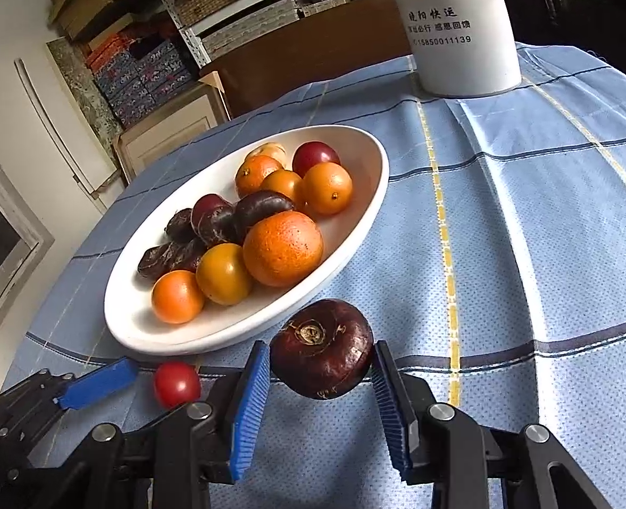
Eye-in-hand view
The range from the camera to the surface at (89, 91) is 46.9in.
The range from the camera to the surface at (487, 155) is 8.7in.
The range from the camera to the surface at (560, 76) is 10.8in.
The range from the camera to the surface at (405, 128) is 12.3in.
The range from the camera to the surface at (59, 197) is 43.1in.
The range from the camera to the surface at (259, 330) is 6.3in.
